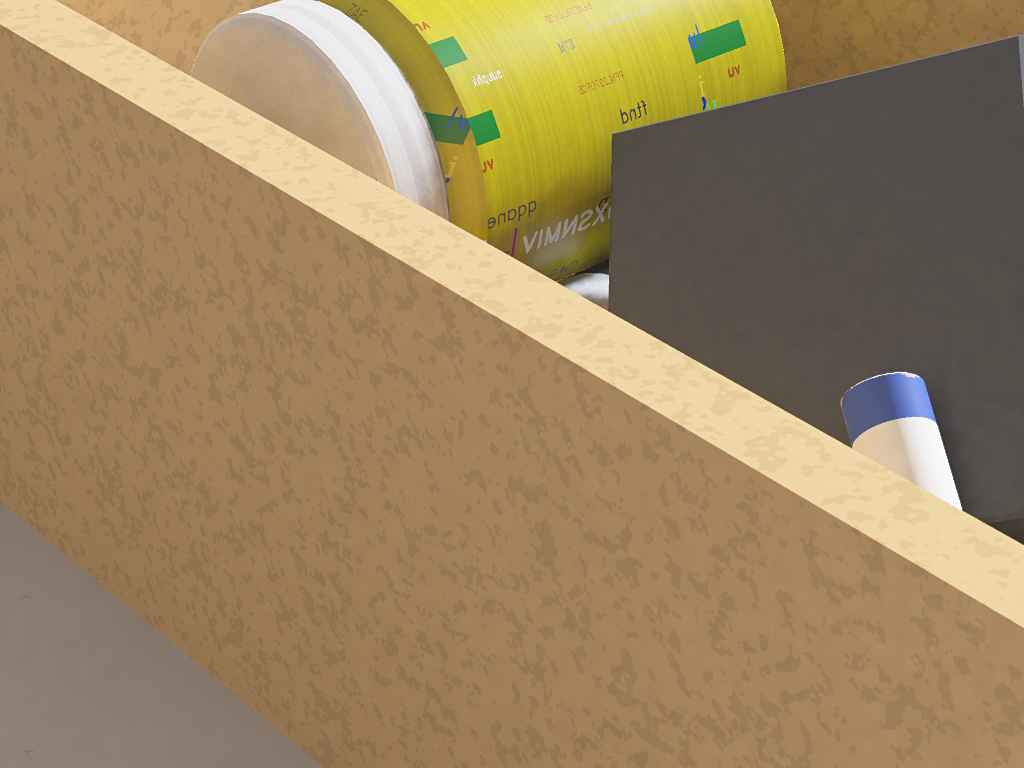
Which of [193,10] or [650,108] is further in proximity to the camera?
[193,10]

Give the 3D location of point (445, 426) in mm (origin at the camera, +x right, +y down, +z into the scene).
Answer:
(-11, 7, 379)

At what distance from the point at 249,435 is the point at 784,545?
13.3 cm

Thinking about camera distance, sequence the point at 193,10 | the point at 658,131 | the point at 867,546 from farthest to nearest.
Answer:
the point at 193,10 > the point at 658,131 > the point at 867,546

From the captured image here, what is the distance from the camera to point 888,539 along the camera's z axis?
1.025ft

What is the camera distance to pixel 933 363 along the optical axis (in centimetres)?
40.5

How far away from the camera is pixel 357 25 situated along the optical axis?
17.51 inches

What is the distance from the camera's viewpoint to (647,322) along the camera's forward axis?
1.429ft

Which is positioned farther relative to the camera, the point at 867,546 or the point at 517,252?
the point at 517,252

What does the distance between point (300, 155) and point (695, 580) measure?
4.23 inches

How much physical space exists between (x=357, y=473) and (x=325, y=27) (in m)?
0.090

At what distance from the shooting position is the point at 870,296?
0.417m

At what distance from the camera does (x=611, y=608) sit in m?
0.363

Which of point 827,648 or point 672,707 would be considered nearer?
point 827,648

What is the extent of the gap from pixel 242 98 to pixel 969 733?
0.690 ft

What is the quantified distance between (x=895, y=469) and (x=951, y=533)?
0.072 metres

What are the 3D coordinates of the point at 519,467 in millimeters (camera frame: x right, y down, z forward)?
(1, 13, 368)

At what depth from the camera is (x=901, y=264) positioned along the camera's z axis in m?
0.417

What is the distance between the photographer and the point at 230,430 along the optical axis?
0.433m

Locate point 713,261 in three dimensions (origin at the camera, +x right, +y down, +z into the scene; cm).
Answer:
(3.7, -2.2, 43.5)

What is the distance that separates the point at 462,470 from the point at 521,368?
1.13 inches

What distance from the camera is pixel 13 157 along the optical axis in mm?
460

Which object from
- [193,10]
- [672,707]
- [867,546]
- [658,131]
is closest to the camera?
[867,546]
